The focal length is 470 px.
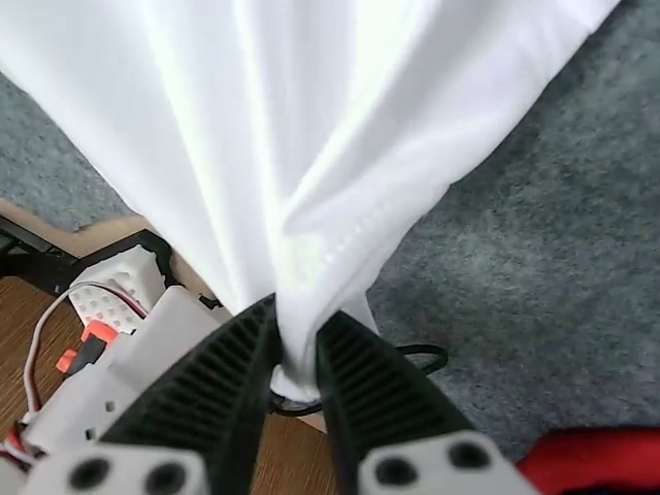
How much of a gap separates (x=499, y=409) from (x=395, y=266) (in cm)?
9.9

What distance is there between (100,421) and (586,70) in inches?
7.95

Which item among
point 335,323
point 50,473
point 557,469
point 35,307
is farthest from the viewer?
point 35,307

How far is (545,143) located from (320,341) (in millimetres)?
92

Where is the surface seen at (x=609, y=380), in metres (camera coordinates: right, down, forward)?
(0.120, 0.058, 0.197)

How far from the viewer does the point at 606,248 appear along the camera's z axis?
0.160 metres

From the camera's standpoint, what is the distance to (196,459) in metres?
0.076

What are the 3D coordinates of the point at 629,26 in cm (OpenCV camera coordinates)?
(7.8, -5.5, 11.9)

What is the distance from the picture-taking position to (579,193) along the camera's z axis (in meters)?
0.150

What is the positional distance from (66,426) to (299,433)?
0.156 metres

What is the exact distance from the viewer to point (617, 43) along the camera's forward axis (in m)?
0.122

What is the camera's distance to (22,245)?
0.250 m

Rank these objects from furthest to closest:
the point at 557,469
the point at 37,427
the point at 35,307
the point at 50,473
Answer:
the point at 35,307 > the point at 557,469 > the point at 37,427 > the point at 50,473

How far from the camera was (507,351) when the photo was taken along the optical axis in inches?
7.99

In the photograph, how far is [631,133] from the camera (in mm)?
135

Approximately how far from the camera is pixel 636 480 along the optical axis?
199mm

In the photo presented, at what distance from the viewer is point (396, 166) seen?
13.4 centimetres

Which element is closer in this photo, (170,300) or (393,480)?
(393,480)

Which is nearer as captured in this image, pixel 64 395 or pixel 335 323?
pixel 335 323

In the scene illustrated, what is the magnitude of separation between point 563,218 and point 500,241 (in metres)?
0.022

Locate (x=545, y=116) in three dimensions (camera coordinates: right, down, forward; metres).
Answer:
(0.065, -0.037, 0.138)

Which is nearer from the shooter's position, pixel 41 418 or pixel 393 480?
pixel 393 480
